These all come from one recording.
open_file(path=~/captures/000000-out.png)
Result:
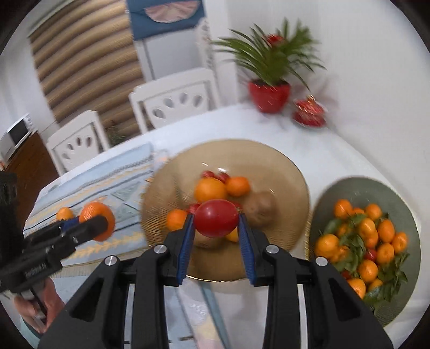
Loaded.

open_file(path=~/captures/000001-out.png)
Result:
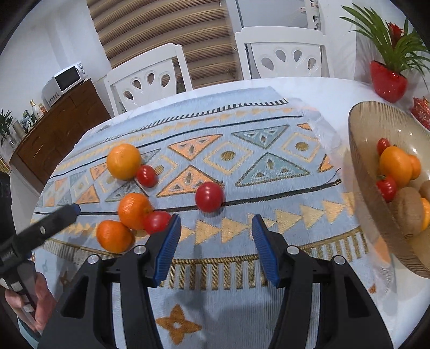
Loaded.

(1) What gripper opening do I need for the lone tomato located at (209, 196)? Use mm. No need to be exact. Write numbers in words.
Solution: Twenty-nine millimetres.
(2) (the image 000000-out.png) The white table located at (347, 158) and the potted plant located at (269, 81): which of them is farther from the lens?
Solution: The potted plant.
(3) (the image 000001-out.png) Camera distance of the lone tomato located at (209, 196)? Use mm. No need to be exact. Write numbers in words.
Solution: One hundred sixty millimetres.
